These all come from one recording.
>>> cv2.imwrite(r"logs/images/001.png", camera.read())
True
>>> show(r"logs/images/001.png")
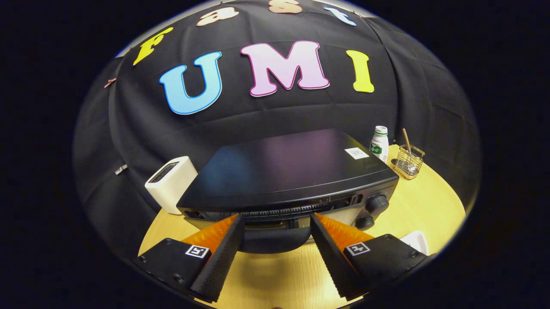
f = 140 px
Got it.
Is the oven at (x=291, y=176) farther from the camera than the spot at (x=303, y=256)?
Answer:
no
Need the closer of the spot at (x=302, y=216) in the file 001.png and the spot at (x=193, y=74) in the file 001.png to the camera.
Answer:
The spot at (x=302, y=216) in the file 001.png is closest.
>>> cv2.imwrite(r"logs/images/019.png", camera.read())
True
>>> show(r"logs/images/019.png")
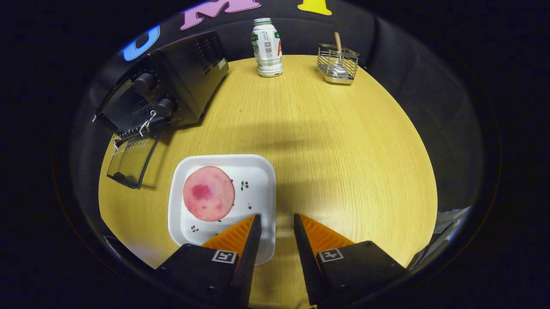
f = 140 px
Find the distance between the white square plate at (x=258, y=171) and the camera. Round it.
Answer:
It's roughly 18 cm from the lens.
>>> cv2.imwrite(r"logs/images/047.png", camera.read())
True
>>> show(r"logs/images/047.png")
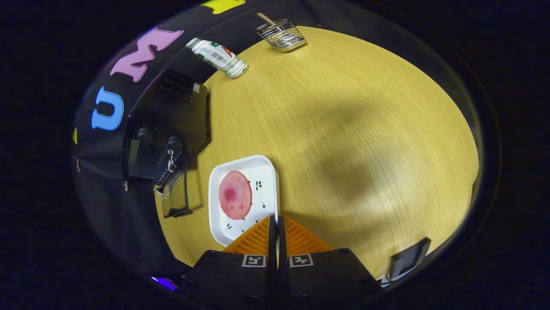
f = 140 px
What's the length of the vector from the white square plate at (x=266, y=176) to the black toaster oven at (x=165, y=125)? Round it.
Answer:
I'd say 21 cm.
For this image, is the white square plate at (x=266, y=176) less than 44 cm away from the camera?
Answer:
yes
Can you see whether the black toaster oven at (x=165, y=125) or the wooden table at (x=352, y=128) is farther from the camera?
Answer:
Looks like the black toaster oven.
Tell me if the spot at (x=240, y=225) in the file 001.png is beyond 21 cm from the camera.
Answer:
no
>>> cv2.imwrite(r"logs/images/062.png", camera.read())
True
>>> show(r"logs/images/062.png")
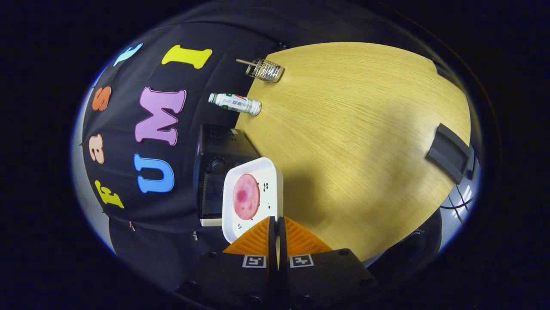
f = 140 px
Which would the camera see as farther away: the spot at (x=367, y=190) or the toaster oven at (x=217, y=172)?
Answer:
That would be the toaster oven at (x=217, y=172).
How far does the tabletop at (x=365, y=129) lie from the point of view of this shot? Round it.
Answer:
19 cm or so.
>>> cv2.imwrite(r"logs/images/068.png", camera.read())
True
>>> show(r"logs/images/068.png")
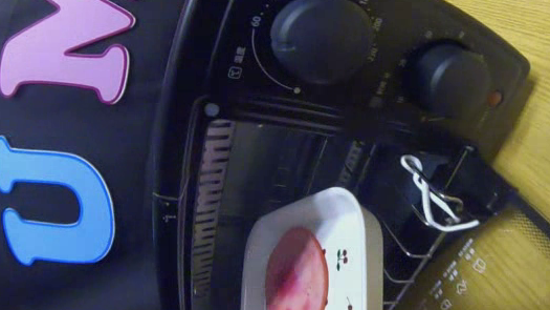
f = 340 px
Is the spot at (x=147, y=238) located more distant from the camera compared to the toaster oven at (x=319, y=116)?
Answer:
yes
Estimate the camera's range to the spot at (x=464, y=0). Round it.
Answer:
The spot at (x=464, y=0) sits about 24 cm away.
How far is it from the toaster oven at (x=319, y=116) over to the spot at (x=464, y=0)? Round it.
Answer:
22 cm or so.
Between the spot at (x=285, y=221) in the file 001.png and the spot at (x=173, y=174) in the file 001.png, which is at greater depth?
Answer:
The spot at (x=173, y=174) in the file 001.png is the farther one.
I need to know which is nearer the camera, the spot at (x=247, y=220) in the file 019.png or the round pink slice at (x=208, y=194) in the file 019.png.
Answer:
The spot at (x=247, y=220) in the file 019.png is the nearer one.
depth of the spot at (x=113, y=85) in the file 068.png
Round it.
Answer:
It's roughly 58 cm from the lens.
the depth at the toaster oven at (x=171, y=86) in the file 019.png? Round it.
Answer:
It's roughly 13 cm from the lens.
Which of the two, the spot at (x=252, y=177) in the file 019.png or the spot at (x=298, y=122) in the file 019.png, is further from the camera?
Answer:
The spot at (x=298, y=122) in the file 019.png is deeper.
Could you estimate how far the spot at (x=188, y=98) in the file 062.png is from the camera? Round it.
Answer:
59 cm from the camera.
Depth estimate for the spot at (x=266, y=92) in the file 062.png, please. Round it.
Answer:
It's about 47 cm away.
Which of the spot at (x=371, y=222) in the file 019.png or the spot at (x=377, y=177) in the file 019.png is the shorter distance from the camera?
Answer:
Should be the spot at (x=371, y=222) in the file 019.png.
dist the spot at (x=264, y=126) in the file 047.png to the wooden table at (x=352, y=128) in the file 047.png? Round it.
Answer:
Looks like 13 cm.
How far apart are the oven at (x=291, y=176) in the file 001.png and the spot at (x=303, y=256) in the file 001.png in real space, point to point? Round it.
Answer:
Around 21 cm.
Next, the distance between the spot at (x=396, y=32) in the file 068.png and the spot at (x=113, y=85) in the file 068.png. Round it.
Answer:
Somewhere around 59 cm.
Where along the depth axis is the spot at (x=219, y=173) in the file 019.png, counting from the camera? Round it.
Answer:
18 cm.
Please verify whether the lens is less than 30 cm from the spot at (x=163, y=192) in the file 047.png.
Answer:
no
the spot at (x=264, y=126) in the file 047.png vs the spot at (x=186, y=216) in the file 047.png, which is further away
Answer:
The spot at (x=186, y=216) in the file 047.png is the farther one.
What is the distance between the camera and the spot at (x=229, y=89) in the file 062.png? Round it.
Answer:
Its depth is about 67 cm.
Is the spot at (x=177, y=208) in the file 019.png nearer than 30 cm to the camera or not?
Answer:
yes
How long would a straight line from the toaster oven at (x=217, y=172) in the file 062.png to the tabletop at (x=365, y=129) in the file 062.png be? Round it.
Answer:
My estimate is 35 cm.
